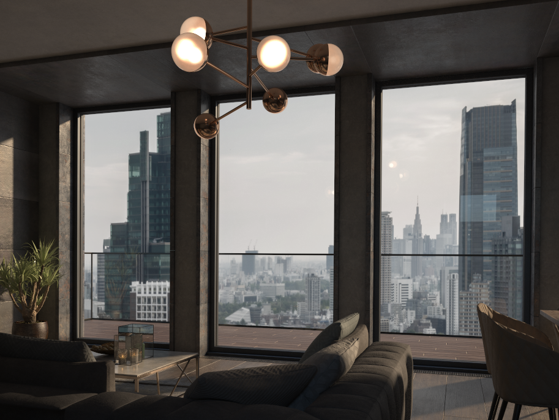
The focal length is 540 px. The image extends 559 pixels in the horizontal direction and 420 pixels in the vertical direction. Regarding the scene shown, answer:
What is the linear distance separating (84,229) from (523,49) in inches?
210

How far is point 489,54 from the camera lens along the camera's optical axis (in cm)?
510

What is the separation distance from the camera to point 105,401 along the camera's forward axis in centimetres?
196

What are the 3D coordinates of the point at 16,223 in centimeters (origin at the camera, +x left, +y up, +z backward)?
(312, -17, -650)

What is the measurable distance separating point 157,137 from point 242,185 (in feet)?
4.19

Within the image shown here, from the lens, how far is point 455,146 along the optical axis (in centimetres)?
559

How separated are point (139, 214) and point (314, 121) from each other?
2.42m

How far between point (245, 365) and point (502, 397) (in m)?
3.28

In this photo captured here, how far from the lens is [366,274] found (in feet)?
17.9

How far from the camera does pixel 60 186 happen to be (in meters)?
6.77

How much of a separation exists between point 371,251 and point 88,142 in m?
3.88

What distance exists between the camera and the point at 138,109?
6.81m

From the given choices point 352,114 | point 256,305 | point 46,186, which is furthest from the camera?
point 46,186

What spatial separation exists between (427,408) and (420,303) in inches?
67.3

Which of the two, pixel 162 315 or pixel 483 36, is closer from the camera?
pixel 483 36

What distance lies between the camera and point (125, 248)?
22.0ft

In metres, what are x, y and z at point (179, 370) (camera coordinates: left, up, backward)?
(1.00, -1.60, -5.28)

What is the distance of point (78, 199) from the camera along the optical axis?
697 cm

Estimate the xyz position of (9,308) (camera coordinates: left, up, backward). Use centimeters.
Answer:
(316, -115, -630)

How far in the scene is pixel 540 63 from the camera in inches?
202

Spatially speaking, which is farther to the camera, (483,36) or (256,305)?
(256,305)

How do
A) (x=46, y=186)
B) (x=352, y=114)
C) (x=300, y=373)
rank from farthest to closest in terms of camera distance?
(x=46, y=186) → (x=352, y=114) → (x=300, y=373)

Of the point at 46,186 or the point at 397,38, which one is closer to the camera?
the point at 397,38
